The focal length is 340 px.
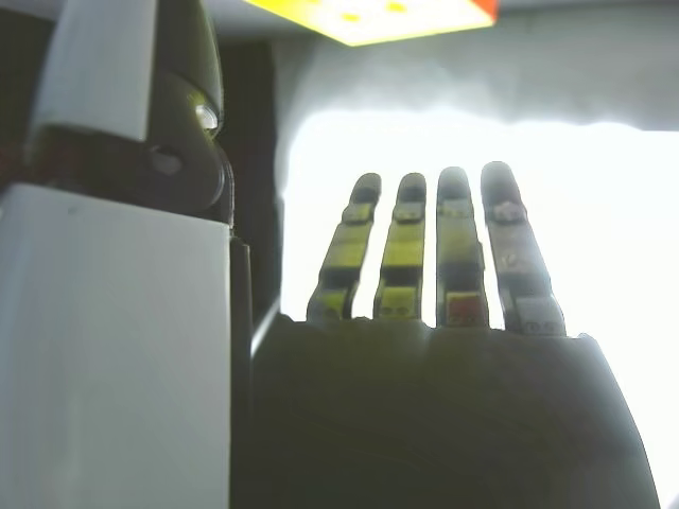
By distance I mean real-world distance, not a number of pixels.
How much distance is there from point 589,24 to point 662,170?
171mm

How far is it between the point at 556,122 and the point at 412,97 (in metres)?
0.18

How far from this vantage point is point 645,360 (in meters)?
0.38

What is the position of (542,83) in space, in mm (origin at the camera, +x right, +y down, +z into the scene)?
(210, -202, 376)

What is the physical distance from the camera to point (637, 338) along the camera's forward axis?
0.38 metres

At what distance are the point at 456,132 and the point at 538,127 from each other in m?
0.10

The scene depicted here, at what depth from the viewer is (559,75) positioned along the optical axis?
0.36 m

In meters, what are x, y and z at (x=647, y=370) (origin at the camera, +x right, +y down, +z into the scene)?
(0.343, 0.135, 0.382)

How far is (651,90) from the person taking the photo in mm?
320

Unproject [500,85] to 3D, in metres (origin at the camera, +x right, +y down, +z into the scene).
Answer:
(0.170, -0.210, 0.400)

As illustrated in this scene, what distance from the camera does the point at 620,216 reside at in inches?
14.37

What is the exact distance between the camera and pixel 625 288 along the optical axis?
37.8 cm

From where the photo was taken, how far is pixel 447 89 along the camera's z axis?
0.43 m

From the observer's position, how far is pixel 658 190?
0.34 metres

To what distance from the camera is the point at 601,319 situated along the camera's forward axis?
1.314ft

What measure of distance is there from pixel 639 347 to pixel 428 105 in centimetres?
39.8

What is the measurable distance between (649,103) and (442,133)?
8.65 inches

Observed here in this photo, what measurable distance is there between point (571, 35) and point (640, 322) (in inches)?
13.14
